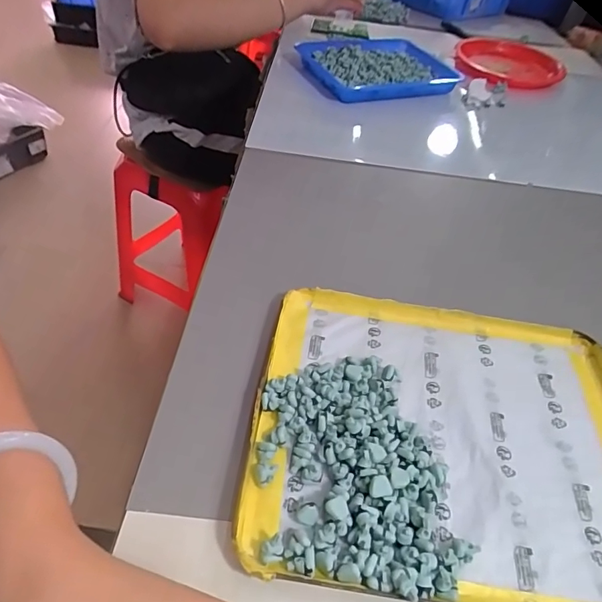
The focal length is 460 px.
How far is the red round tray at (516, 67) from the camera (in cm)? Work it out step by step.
Edge pixels: (454, 48), (564, 77)
Actual span ≈ 20.0 cm
Span in pixels = √((564 - 454)² + (77 - 48)²) = 114 px
Distance = focal length · actual span / span in pixels = 460 · 20.0 / 114 = 80.7 cm
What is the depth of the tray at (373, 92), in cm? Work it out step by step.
Edge pixels: (306, 70), (456, 70)
Actual span ≈ 23.4 cm
Span in pixels = 456 - 306 = 150 px
Distance = focal length · actual span / span in pixels = 460 · 23.4 / 150 = 71.8 cm
